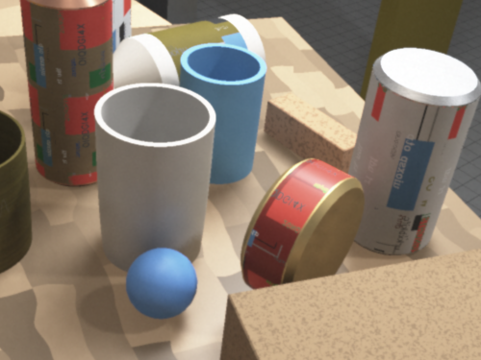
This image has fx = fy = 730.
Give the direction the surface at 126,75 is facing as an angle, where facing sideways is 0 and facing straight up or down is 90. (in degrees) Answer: 41
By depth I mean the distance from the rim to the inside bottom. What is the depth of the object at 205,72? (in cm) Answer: 8
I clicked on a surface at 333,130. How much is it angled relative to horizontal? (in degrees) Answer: 0
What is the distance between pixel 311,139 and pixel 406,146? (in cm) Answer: 13
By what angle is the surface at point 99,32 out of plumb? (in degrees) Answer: 0
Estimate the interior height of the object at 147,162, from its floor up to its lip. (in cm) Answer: 9
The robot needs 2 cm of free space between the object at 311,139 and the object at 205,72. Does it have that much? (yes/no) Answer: Yes
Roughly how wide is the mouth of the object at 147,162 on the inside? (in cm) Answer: 6
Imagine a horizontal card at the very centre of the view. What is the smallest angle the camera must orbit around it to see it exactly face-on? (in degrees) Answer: 54
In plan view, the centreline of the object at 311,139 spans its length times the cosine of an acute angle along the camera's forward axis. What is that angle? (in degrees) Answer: 45
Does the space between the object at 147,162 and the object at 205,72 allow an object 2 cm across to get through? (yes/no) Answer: Yes
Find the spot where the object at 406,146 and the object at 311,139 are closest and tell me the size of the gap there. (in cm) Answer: 2
